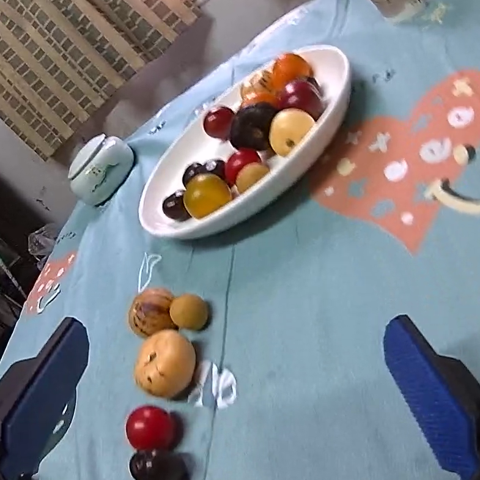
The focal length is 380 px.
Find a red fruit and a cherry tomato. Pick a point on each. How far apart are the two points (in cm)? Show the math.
Red fruit: at (244, 157), depth: about 30.5 cm
Cherry tomato: at (207, 193), depth: about 29.8 cm
Offset across the image: about 4.2 cm
Depth offset = 30.5 - 29.8 = 0.7 cm
Straight-line distance = sqrt(offset across the image^2 + depth offset^2) = sqrt(4.2^2 + 0.7^2) = 4.3 cm
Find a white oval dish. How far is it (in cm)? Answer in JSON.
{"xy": [329, 66], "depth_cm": 33.9}
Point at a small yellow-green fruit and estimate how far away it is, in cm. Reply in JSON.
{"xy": [190, 312], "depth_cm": 24.8}
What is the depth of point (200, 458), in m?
0.18
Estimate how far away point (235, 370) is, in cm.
20.8
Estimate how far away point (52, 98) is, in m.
1.21
